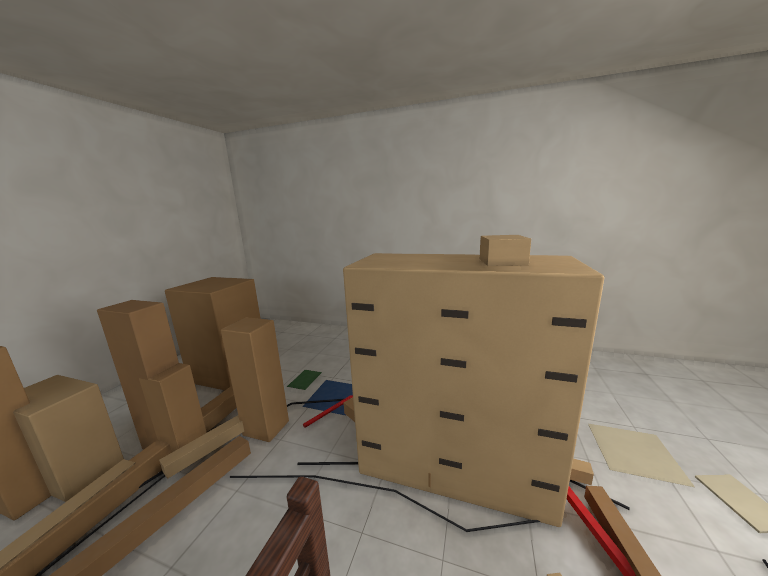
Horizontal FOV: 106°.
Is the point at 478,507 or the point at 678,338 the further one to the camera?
the point at 678,338

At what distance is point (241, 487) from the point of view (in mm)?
1719

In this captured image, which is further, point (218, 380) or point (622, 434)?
point (218, 380)

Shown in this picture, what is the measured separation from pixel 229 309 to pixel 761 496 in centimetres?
367.7

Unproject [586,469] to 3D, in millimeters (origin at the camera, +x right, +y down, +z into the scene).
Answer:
(1126, 1009, 1601)

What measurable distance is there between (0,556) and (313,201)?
3411mm

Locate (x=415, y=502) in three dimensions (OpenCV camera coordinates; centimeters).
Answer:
(17.2, 117.2, 157.3)

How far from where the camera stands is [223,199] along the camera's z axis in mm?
3854

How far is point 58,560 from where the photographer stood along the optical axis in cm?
137.5

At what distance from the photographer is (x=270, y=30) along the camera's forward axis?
5.540ft

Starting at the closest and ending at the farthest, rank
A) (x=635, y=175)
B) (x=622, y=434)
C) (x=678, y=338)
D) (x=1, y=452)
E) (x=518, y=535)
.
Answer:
(x=518, y=535) < (x=1, y=452) < (x=622, y=434) < (x=635, y=175) < (x=678, y=338)

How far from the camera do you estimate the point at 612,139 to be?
2588mm

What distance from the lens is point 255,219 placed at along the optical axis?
4.020m

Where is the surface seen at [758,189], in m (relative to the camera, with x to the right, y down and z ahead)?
(3.099, -0.815, 2.383)

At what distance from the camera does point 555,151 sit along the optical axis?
274.2 centimetres

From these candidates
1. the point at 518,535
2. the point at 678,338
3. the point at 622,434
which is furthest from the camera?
the point at 678,338

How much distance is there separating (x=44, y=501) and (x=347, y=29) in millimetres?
3296

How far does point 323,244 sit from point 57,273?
2409 millimetres

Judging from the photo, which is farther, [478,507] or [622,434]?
[622,434]

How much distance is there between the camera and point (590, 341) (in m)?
1.159

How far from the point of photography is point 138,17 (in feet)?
5.030

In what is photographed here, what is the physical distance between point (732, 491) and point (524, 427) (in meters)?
1.337

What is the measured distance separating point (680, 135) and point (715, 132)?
0.746 ft
